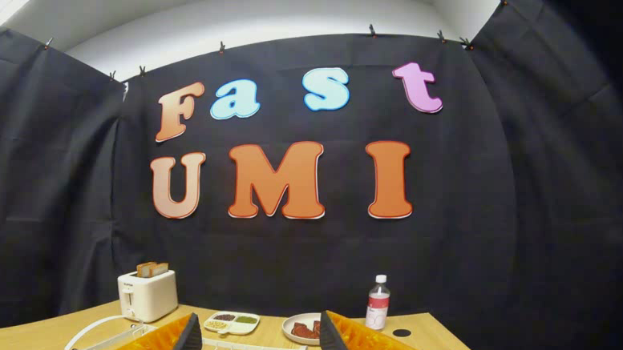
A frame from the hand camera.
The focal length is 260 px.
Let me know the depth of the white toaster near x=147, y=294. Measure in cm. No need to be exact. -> 54 centimetres
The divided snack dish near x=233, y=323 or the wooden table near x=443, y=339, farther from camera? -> the divided snack dish
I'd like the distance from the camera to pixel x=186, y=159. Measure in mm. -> 1001 millimetres
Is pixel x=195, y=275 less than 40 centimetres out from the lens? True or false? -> false
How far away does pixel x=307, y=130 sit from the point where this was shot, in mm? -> 979 millimetres
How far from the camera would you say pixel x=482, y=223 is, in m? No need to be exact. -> 0.81 metres
